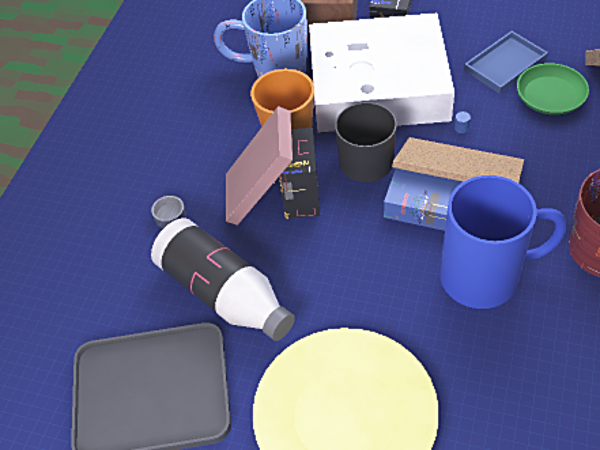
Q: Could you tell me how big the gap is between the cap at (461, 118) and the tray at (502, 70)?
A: 6.4 cm
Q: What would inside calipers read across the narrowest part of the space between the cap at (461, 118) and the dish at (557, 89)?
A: 6.7 cm
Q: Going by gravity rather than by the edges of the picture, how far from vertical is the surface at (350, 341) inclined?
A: 75 degrees
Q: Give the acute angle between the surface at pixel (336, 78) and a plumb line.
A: 90 degrees
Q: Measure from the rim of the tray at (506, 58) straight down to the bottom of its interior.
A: 0.8 cm
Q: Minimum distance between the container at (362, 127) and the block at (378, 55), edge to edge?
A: 1.8 cm
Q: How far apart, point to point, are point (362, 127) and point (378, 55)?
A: 9.8 cm
